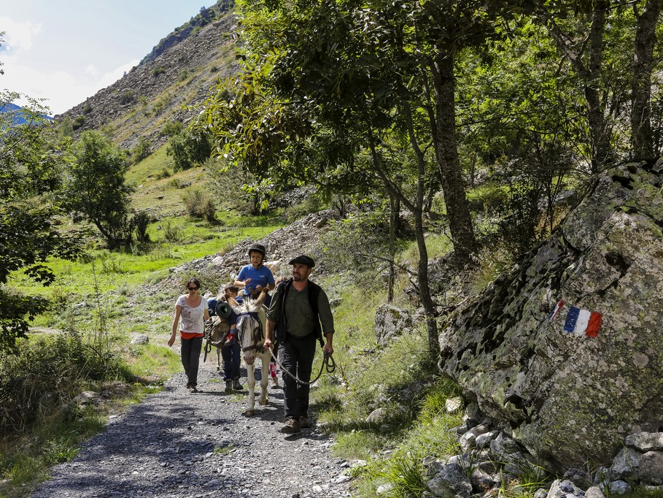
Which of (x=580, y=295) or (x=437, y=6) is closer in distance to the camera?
(x=580, y=295)

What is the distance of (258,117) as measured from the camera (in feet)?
18.6

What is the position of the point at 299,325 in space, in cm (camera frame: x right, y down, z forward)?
(-42, 99, 609)

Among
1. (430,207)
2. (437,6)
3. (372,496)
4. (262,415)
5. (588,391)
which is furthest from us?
(430,207)

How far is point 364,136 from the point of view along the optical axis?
21.5 ft

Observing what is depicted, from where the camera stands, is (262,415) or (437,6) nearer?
(437,6)

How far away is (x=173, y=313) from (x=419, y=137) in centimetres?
1445

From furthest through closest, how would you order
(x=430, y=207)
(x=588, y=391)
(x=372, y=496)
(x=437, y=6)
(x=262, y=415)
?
(x=430, y=207) → (x=262, y=415) → (x=437, y=6) → (x=372, y=496) → (x=588, y=391)

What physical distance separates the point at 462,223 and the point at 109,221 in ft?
115

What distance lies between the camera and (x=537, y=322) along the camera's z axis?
3853 mm

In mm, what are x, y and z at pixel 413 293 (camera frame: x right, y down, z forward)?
(1580, 870, 9143)

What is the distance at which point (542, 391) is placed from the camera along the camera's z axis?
3.46 m

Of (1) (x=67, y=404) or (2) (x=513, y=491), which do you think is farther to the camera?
(1) (x=67, y=404)

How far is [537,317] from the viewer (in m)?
3.88

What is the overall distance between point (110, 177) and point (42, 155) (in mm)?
28450

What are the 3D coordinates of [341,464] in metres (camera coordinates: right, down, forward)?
(0.10, 2.22, 4.84)

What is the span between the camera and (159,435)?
621cm

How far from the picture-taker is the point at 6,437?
7259 mm

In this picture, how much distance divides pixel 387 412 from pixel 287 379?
4.49 ft

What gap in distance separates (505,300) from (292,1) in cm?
489

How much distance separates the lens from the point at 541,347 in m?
3.55

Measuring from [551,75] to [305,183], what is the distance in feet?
23.5

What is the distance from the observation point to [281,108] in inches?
219
